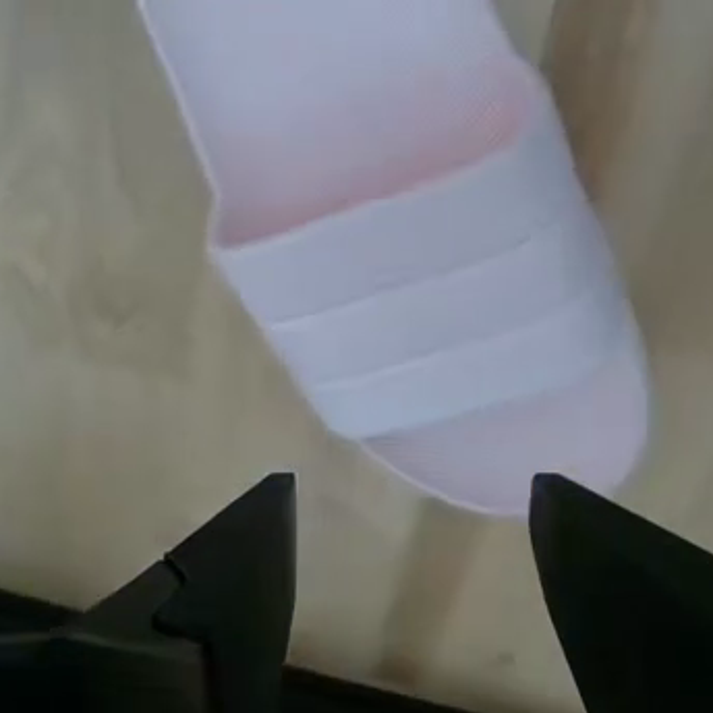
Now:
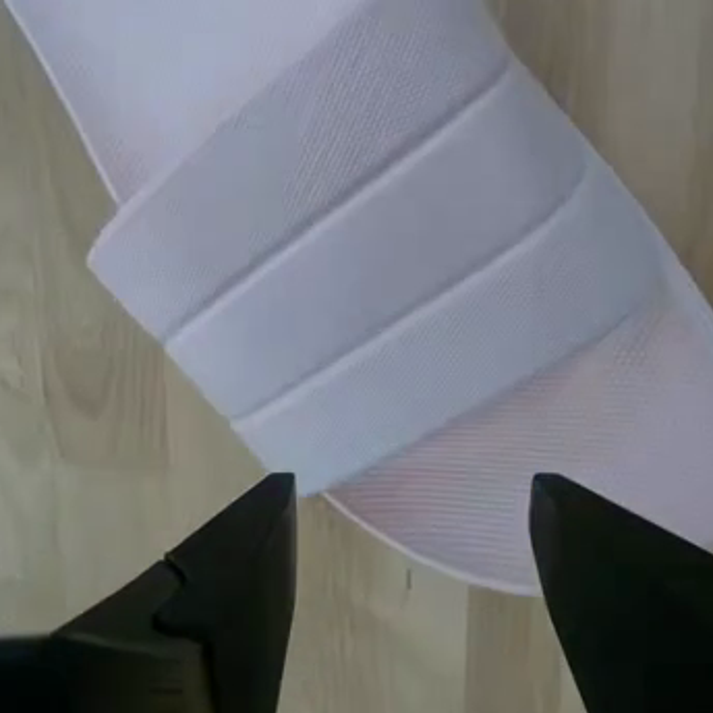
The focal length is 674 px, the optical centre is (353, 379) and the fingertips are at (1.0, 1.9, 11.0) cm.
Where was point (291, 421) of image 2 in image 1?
[353, 394]
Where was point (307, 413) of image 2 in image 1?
[366, 392]
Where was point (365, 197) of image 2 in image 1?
[451, 276]
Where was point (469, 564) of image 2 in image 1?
[439, 485]
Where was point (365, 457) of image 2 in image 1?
[398, 423]
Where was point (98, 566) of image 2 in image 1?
[103, 448]
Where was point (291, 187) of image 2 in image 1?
[398, 260]
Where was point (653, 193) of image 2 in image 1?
[626, 250]
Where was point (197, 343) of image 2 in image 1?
[294, 333]
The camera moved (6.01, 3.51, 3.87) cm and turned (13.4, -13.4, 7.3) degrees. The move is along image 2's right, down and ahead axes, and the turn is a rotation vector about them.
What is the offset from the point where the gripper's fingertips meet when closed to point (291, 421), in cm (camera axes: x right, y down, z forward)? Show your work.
Match in image 1: (353, 394)
Lens distortion: small
Corrected for the turn = (353, 394) rotated by (-13.4, 13.4, -7.3) degrees = (529, 548)
Shift in x = 529 − 291 = 238 px
Pixels from centre = 529 − 353 = 176 px
Depth = (focal length × move right − pixels from centre × move ahead) ÷ shift = (674 × 6.01 − 176 × 3.87) ÷ 238 = (4050.74 − 681.12) ÷ 238 = 3369.62 ÷ 238 = 14.2 cm
Right of the camera = (x − centre x) × depth ÷ focal length = (291 − 353) × 14.2 ÷ 674 = -1.3 cm
Down from the camera = (y − centre y) × depth ÷ focal length = (421 − 379) × 14.2 ÷ 674 = 0.9 cm
From the fingertips = (right, down, depth) − fingertips = (-1.3, 0.9, 14.2) − (1.0, 1.9, 11.0) = (-2.3, -1.0, 3.2) cm
If I closed now, would that point be between the fingertips? no
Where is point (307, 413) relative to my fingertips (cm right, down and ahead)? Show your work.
Match in image 1: (366, 392)
Lens distortion: small
Corrected for the turn = (366, 392) rotated by (-13.4, 13.4, -7.3) degrees = (543, 544)
Shift in x = 543 − 307 = 236 px
Pixels from centre = 543 − 353 = 190 px
Depth = (focal length × move right − pixels from centre × move ahead) ÷ shift = (674 × 6.01 − 190 × 3.87) ÷ 236 = (4050.74 − 735.3) ÷ 236 = 3315.44 ÷ 236 = 14.0 cm
Right of the camera = (x − centre x) × depth ÷ focal length = (307 − 353) × 14.0 ÷ 674 = -1.0 cm
Down from the camera = (y − centre y) × depth ÷ focal length = (413 − 379) × 14.0 ÷ 674 = 0.7 cm
From the fingertips = (right, down, depth) − fingertips = (-1.0, 0.7, 14.0) − (1.0, 1.9, 11.0) = (-2.0, -1.2, 3.0) cm
If I closed now, would that point be between the fingertips? no
